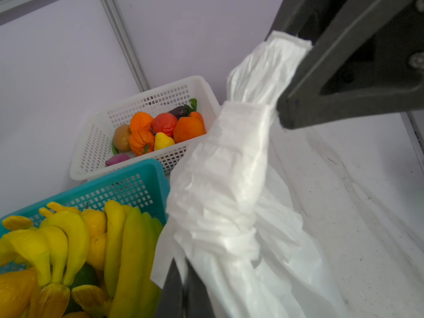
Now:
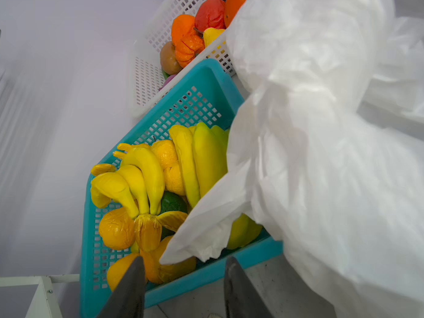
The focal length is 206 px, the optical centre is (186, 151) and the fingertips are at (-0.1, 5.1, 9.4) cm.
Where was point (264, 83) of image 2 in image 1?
[184, 233]
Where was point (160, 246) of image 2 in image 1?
out of view
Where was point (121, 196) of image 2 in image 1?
[39, 259]
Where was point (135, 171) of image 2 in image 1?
[60, 235]
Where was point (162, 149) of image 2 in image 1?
[93, 219]
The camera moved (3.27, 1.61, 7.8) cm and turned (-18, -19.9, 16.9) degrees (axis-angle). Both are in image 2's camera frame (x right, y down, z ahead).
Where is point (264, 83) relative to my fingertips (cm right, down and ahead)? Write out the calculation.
Same point in image 1: (184, 233)
Lens distortion: small, but non-square pixels can throw off triangulation
Estimated depth ≈ 8.1 cm
Right of the camera ≈ 3.1 cm
Down from the camera ≈ -2.5 cm
From the fingertips = (right, down, depth) − fingertips = (3.1, -2.5, 8.1) − (-0.1, 5.1, 9.4) = (3.2, -7.6, -1.3) cm
Would the fingertips close on that exact spot? no
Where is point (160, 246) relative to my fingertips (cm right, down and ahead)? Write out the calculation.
Same point in image 1: out of view, so can't triangulate
Estimated depth ≈ 27.2 cm
Right of the camera ≈ -3.4 cm
Down from the camera ≈ 11.7 cm
From the fingertips = (right, down, depth) − fingertips = (-3.4, 11.7, 27.2) − (-0.1, 5.1, 9.4) = (-3.3, 6.6, 17.8) cm
Would the fingertips close on that exact spot? no
